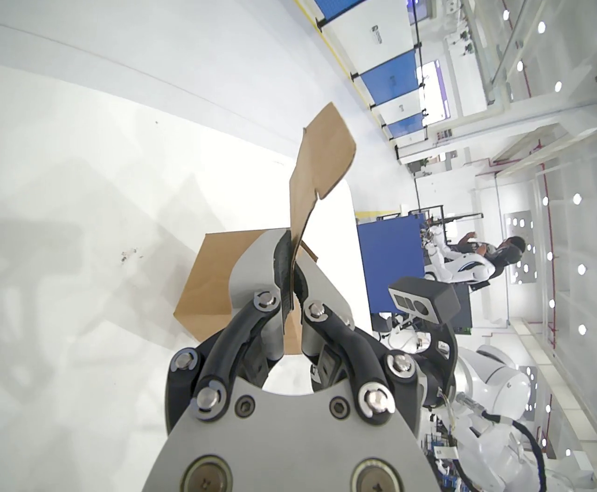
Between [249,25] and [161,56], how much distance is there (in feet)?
3.21

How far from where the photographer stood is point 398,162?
5.79 meters

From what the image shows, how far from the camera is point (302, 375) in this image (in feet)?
1.17

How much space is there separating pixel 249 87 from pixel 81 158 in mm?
1664

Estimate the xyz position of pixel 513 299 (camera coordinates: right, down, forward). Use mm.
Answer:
(5649, 1200, 5281)

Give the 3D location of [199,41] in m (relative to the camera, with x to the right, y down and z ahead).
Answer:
(-0.496, -1.143, 1.136)

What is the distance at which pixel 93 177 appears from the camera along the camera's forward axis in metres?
0.16

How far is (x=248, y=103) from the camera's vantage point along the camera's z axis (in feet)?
4.71

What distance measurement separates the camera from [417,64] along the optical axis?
3.44 metres

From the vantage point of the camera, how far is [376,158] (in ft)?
14.10

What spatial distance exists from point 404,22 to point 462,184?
14.496 feet

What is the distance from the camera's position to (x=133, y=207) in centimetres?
17.8

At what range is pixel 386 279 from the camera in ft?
4.82

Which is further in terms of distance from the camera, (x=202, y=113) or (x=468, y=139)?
(x=468, y=139)

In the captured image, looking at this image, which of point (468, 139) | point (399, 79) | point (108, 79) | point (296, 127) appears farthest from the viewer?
point (468, 139)

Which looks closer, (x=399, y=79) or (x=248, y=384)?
(x=248, y=384)

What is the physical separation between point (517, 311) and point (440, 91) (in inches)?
219.08

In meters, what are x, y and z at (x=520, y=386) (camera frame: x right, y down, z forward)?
(0.277, 0.162, 0.241)

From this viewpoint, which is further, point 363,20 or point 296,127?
point 363,20

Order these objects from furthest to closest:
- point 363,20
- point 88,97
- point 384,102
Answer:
point 384,102, point 363,20, point 88,97

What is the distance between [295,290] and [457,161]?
7515mm

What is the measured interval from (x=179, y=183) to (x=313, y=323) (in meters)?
0.20

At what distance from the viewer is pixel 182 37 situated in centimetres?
104.7
